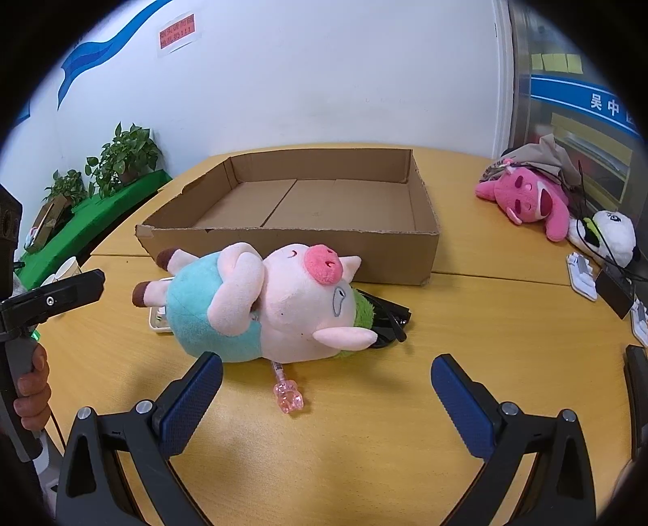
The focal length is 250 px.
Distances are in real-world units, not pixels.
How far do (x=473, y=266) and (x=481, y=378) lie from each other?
0.175 metres

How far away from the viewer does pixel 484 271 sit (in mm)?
302

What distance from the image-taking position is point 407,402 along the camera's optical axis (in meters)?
0.189

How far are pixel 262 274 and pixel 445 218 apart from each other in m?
0.371

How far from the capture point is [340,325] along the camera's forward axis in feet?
0.595

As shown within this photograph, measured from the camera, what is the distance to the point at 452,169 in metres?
0.633

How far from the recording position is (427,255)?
24.8 centimetres

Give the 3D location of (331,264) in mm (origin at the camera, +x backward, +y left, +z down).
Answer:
(-179, -4, -11)

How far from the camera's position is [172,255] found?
203 millimetres

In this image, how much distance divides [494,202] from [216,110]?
1.129 metres

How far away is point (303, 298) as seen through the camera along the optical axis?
166 mm

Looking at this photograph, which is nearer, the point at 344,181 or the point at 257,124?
the point at 344,181

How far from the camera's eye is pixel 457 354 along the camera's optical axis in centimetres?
21.7

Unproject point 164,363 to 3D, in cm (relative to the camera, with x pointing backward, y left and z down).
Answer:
(-22.8, 18.4, 9.5)

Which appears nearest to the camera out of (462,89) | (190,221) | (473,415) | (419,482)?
(473,415)

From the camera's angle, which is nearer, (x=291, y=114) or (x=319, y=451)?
(x=319, y=451)

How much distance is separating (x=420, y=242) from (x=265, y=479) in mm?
259
